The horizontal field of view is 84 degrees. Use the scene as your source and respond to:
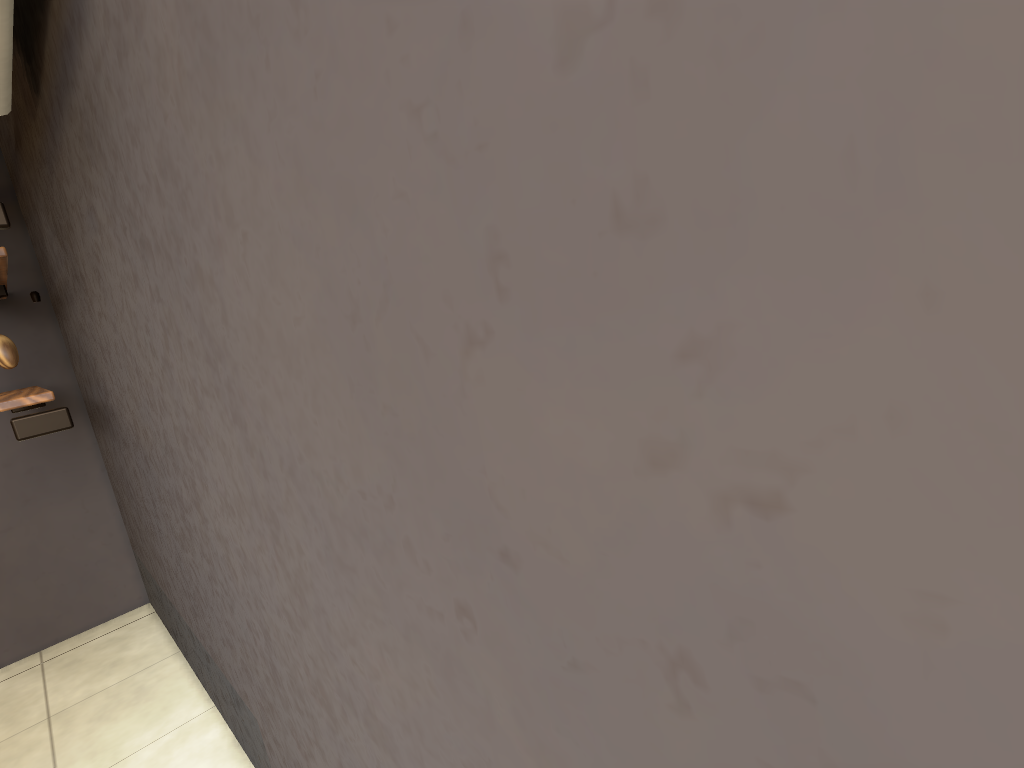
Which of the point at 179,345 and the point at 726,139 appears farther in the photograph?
the point at 179,345

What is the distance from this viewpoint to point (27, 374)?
2.989 meters

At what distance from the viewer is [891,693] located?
0.281 m

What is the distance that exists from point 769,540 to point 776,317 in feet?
0.403

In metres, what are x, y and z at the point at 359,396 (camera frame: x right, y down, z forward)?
(-0.170, 0.014, 0.629)

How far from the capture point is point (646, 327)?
0.331 m

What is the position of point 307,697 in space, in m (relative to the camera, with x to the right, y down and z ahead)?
(-0.417, 0.639, 1.153)

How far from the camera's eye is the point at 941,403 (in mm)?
235

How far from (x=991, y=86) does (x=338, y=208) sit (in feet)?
1.632

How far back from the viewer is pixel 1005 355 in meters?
0.216

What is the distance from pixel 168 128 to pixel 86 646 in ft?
10.716

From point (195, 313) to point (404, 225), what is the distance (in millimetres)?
730

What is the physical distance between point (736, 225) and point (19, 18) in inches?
85.33

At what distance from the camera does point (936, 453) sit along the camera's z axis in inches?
9.49

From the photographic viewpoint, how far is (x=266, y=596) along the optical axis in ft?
3.898

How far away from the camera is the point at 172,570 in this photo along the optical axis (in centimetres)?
221.2

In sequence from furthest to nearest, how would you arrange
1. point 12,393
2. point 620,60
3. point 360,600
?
point 12,393 → point 360,600 → point 620,60

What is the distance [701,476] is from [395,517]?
15.98 inches

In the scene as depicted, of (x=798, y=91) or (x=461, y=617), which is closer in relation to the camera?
(x=798, y=91)

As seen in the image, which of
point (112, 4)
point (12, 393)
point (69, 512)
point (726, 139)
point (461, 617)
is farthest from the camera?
point (69, 512)

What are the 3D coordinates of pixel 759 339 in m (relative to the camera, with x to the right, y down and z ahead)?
(0.124, -0.022, 0.284)

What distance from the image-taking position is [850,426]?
0.263 meters

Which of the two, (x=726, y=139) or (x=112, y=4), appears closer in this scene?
(x=726, y=139)
